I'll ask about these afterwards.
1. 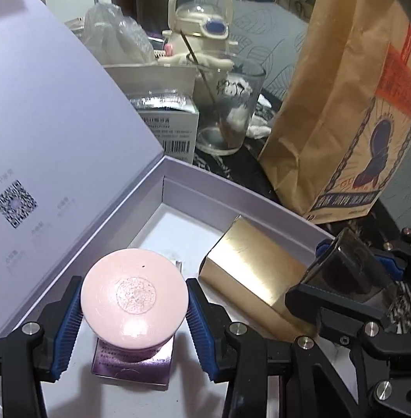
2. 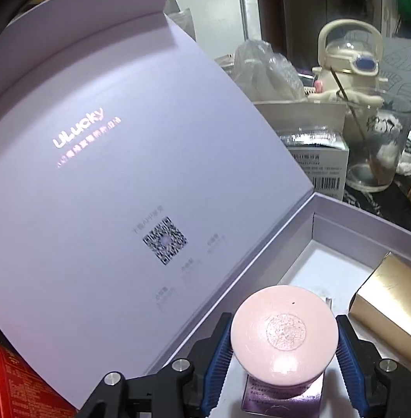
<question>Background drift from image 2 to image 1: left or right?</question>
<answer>left</answer>
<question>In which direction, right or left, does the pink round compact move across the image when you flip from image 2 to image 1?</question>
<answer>left</answer>
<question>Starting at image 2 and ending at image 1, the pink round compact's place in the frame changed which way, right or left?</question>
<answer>left</answer>
